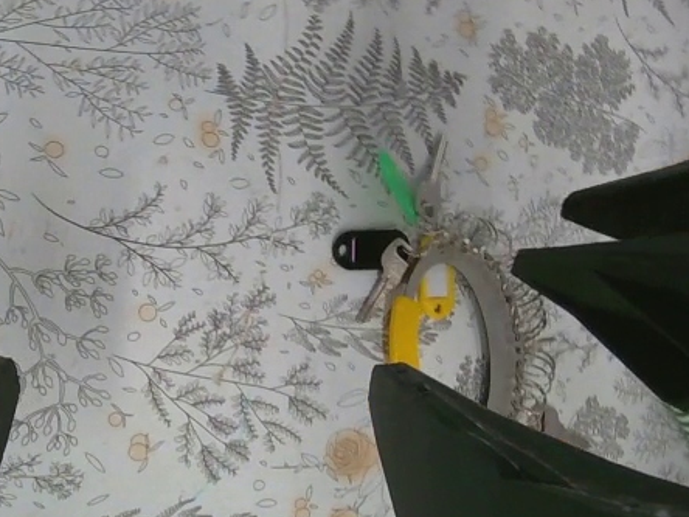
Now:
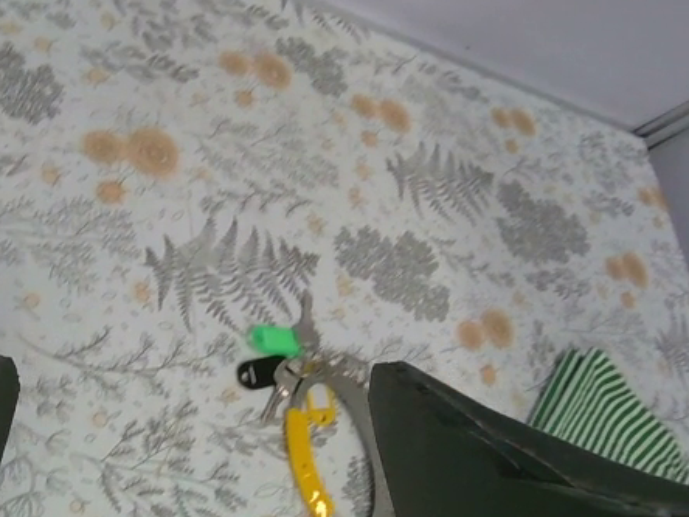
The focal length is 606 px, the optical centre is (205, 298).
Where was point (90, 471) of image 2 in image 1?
[134, 377]
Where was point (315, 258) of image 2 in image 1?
[460, 80]
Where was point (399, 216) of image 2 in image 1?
[593, 11]
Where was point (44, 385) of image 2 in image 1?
[73, 268]
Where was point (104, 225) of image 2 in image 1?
[159, 30]
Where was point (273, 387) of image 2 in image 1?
[379, 272]
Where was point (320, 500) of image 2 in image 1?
hidden
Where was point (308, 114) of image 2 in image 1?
out of view
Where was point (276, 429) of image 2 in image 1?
[375, 322]
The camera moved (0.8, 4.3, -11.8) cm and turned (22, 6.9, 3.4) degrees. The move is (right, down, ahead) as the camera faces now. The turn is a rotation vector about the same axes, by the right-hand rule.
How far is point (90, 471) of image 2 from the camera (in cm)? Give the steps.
Match in image 1: (134, 377)
Lens distortion: small
Without the rotation = (134, 377) rotated by (-22, -6.9, -3.4) degrees = (55, 653)
Parallax in y = 653 - 471 = 182 px
Pixels from centre = 653 - 298 = 355 px
Depth = (focal length * move down - pixels from centre * move ahead) / parallax = (606 * 4.3 - 355 * (-11.8)) / 182 = (2605.8 - (-4189)) / 182 = 6794.8 / 182 = 37.3 cm
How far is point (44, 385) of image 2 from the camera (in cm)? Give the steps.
Match in image 1: (73, 268)
Lens distortion: small
Without the rotation = (73, 268) rotated by (-22, -6.9, -3.4) degrees = (-12, 523)
Parallax in y = 523 - 385 = 138 px
Pixels from centre = 523 - 298 = 225 px
Depth = (focal length * move down - pixels from centre * move ahead) / parallax = (606 * 4.3 - 225 * (-11.8)) / 138 = (2605.8 - (-2655)) / 138 = 5260.8 / 138 = 38.1 cm
